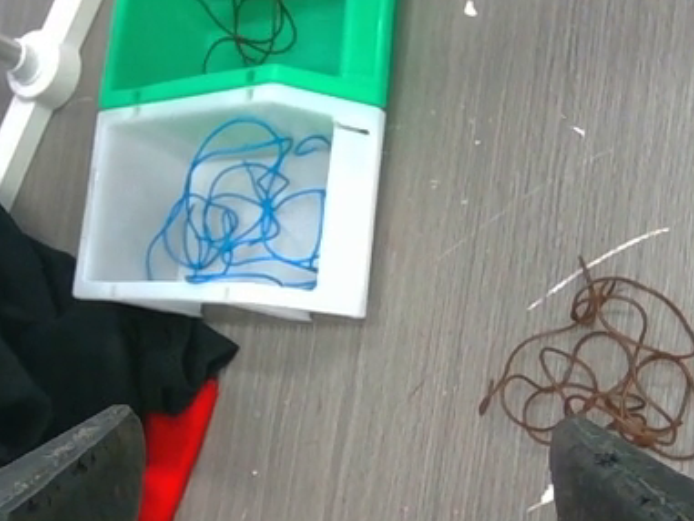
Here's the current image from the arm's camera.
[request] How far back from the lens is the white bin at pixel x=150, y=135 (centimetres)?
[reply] Approximately 49.7 centimetres.
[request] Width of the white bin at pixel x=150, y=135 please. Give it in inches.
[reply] Something like 4.8 inches.
